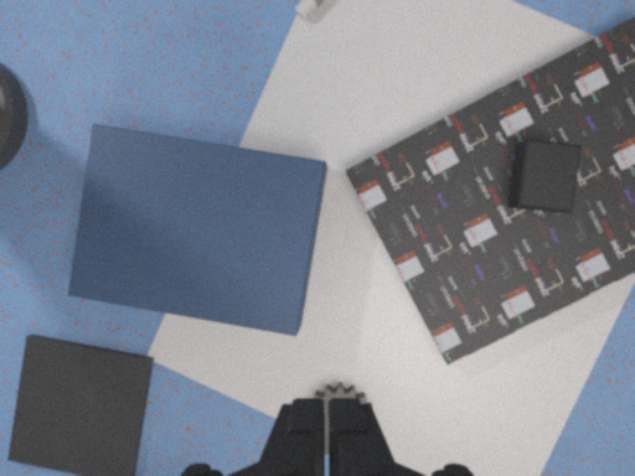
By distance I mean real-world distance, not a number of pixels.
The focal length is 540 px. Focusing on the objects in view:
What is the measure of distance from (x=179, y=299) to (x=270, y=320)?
5.8 centimetres

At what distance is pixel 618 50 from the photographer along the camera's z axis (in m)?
0.333

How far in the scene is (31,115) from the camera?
0.373 m

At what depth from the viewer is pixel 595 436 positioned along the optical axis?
357 mm

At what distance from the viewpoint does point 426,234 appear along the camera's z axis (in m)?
0.344

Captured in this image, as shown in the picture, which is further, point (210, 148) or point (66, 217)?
point (66, 217)

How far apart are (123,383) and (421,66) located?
290mm

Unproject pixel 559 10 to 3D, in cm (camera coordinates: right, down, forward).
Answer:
(15.6, -14.7, 35.0)

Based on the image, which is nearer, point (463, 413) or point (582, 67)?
point (582, 67)

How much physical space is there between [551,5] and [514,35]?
30mm

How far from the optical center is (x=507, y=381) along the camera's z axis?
14.14 inches

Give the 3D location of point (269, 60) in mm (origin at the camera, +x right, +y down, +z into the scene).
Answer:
(-32, -119, 362)

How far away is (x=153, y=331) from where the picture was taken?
0.373 metres

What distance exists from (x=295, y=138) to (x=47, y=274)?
196 millimetres

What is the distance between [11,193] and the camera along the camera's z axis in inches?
14.81

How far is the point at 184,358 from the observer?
14.64 inches

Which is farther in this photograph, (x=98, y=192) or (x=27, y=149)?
(x=27, y=149)
